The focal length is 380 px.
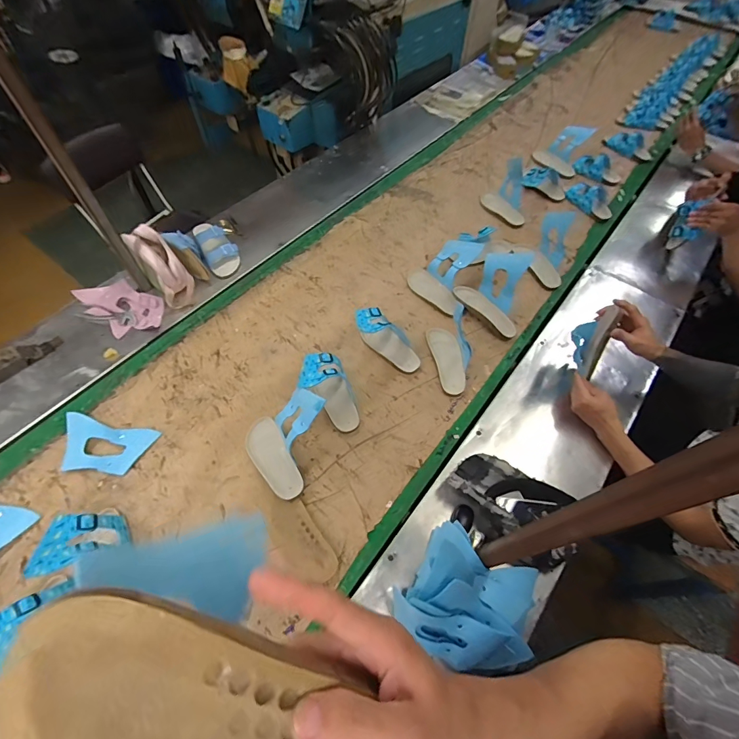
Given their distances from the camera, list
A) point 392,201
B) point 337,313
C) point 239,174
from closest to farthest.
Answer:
1. point 337,313
2. point 392,201
3. point 239,174

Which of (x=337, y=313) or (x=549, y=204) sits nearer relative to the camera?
(x=337, y=313)

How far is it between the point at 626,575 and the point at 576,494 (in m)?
0.895

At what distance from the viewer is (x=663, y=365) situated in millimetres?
945

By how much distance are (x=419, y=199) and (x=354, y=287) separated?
0.518 meters

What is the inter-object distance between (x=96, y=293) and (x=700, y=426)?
166.8 cm

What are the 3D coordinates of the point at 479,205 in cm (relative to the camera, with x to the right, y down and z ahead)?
(40.4, -60.5, 140.2)

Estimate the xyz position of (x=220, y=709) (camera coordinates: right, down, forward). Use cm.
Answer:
(-7.5, 17.2, 19.3)

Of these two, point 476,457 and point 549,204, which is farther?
point 549,204

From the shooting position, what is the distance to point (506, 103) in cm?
192.8

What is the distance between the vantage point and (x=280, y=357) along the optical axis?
1003 millimetres

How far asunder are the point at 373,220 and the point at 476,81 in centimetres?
129.4

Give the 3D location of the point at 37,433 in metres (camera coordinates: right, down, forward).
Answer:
(-0.772, 0.149, 0.886)

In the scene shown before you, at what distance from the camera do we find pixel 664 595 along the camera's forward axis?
1385 mm

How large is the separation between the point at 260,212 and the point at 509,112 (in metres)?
1.383

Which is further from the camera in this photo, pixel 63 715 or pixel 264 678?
pixel 264 678

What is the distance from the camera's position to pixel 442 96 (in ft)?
6.309

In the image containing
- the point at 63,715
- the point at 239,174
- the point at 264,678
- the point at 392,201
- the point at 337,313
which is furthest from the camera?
the point at 239,174

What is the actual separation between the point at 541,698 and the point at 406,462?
1.967 feet

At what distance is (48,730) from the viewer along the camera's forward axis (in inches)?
6.42

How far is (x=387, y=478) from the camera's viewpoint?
855 millimetres

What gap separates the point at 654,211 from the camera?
142.0 cm

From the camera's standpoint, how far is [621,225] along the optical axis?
1.396m
